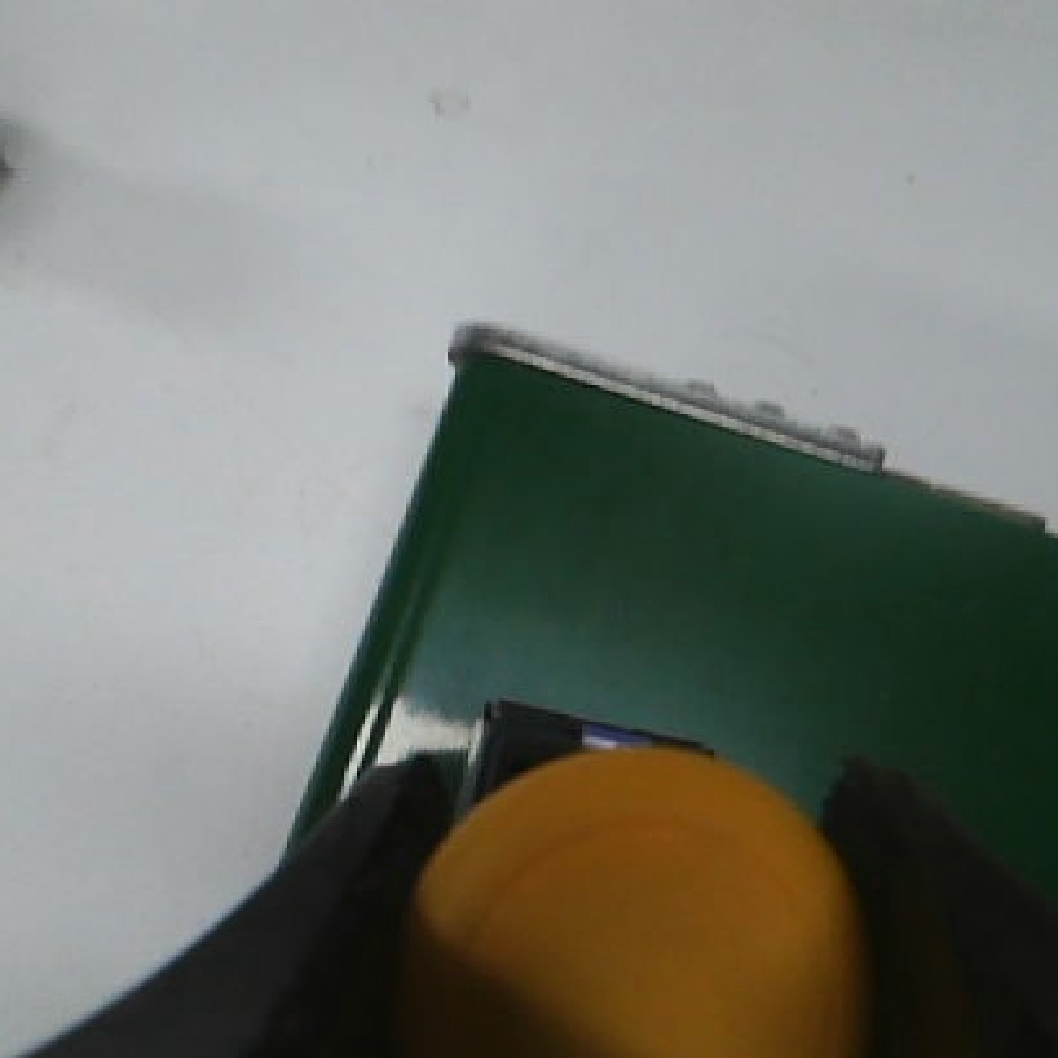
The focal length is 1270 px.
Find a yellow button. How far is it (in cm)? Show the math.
Position in the image: (632, 1012)
Edge pixels: (401, 949), (862, 1044)
Apparent size = sqrt((862 - 401)^2 + (1044 - 949)^2) = 471 px
True size ≈ 3.9 cm
Distance = focal length * true size / apparent size = 1270 * 3.9 / 471 = 10.5 cm
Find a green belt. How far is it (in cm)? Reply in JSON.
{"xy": [968, 728], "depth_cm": 22.4}
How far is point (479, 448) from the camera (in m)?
0.222
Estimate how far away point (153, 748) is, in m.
0.270
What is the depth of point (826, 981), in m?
0.106
